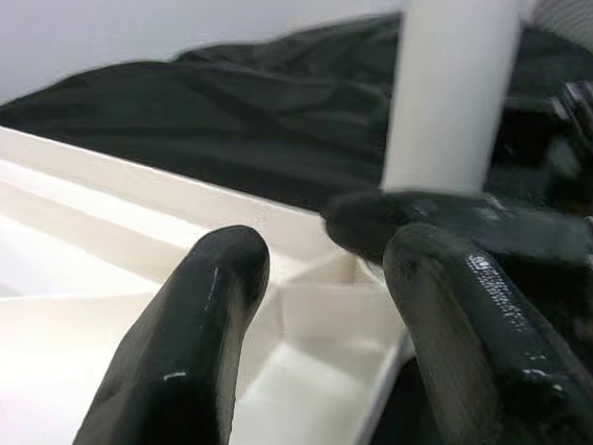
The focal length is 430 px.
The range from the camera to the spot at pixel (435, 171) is 5.7 in.
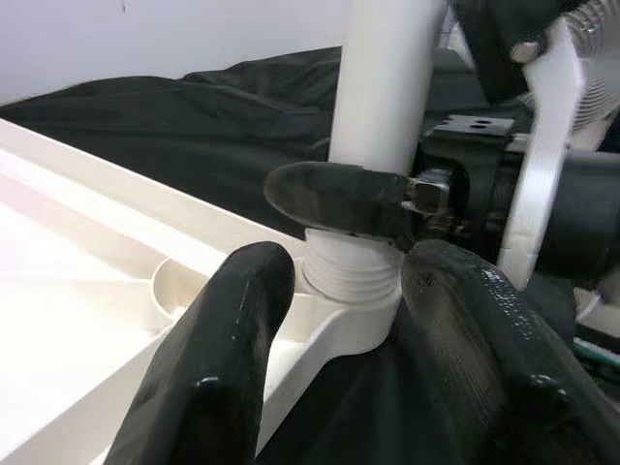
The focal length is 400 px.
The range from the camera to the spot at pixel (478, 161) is 4.9 in.
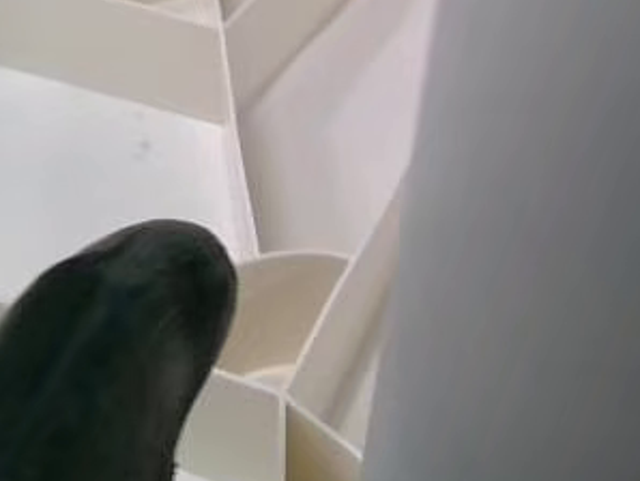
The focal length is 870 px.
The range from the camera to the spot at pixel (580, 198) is 2.1 in.
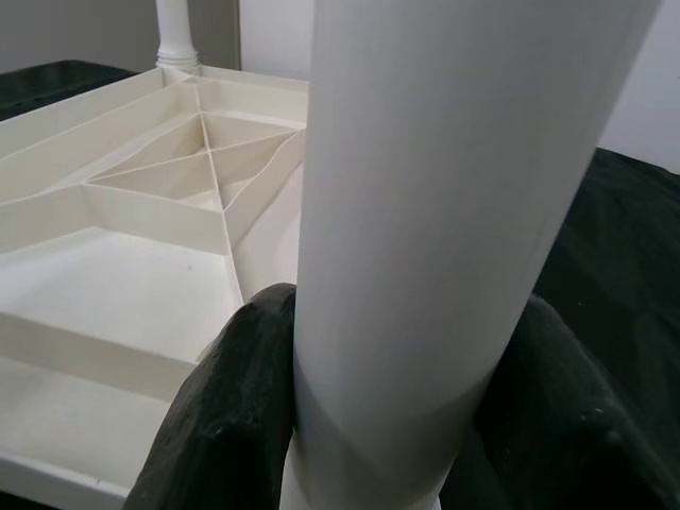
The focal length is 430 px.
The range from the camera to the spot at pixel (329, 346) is 2.4 in.
